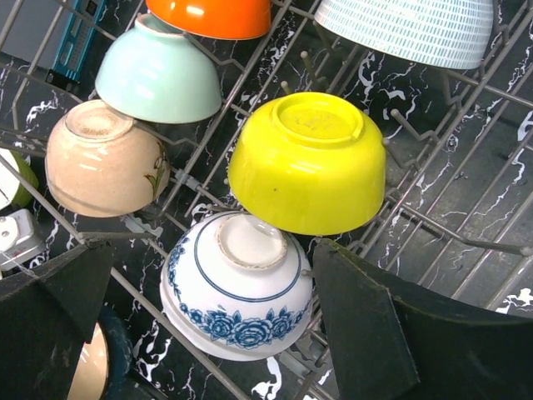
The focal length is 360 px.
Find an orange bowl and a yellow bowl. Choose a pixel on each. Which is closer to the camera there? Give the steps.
Orange bowl: pixel (229, 20), depth ≈ 29.6 cm
Yellow bowl: pixel (307, 160), depth ≈ 21.2 cm
Depths: 21.2 < 29.6
Closer: yellow bowl
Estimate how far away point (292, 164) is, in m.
0.214
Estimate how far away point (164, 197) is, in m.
0.431
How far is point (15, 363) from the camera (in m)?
0.081
